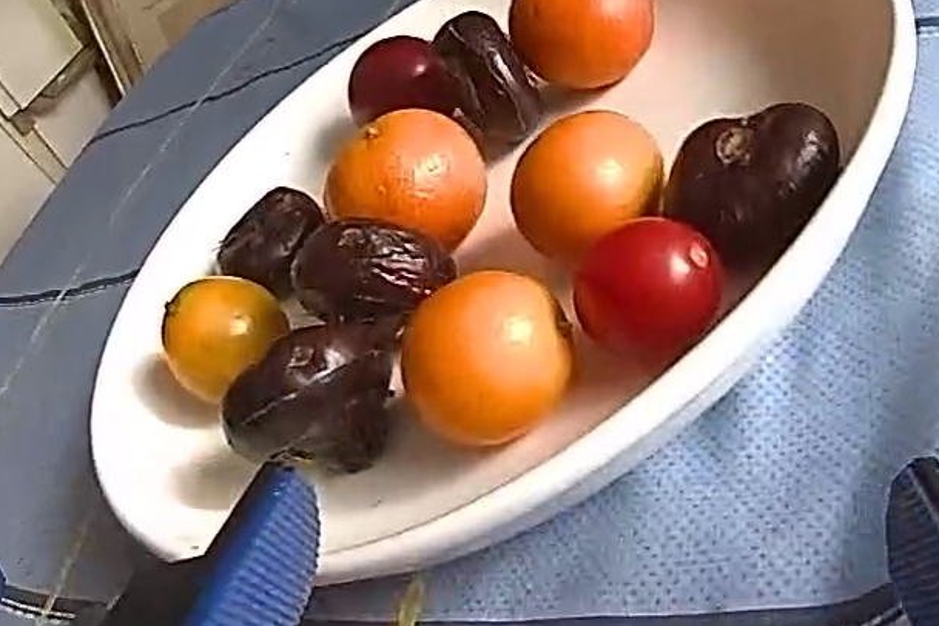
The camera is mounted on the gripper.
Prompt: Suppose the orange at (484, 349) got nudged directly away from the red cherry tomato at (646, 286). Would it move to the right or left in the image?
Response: left

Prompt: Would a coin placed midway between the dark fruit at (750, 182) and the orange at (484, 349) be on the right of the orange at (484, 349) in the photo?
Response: yes

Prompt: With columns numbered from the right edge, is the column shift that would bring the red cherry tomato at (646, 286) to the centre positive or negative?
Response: positive

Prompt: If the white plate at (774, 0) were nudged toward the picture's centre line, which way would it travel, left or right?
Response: left

